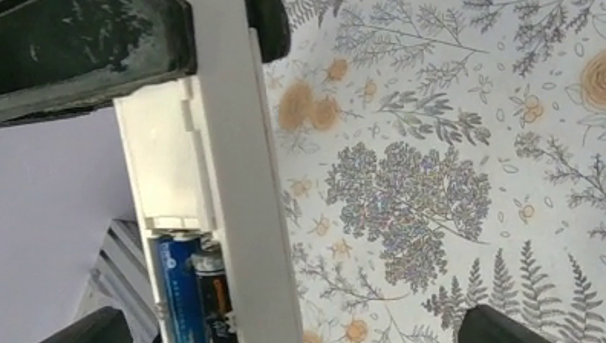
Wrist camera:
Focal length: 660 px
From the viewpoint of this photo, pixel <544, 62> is 0.439 metres away.
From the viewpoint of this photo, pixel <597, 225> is 0.390 metres away.
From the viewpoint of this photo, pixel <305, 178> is 0.576 metres away.
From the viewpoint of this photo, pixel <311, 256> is 0.550 metres away.
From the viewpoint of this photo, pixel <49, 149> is 0.719 metres away.
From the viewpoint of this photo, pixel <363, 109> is 0.543 metres away.
